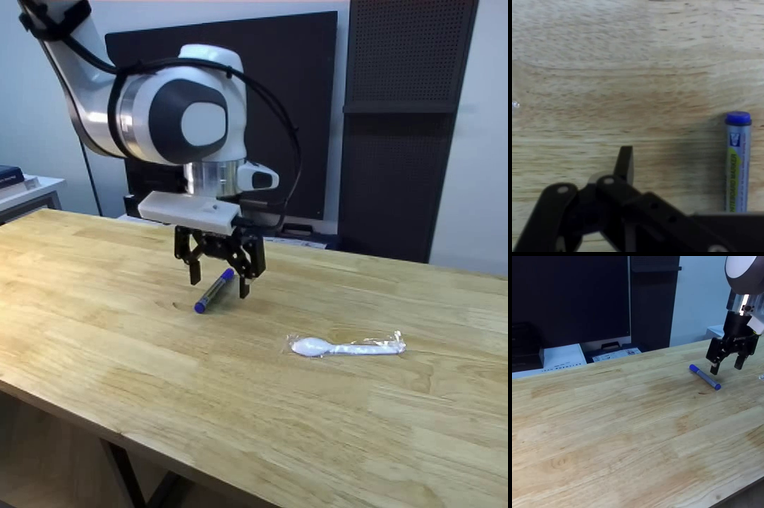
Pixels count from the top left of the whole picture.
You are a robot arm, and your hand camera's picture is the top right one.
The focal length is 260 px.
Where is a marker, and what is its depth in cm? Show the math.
Position in the image: (739, 167)
Edge pixels: (726, 161), (749, 161)
Apparent span = 749 - 726 = 23 px
True span: about 1.6 cm
Depth = focal length * true span / apparent span = 260 * 1.6 / 23 = 18.1 cm
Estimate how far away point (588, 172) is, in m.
0.21
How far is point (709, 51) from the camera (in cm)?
18.7
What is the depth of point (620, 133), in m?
0.20
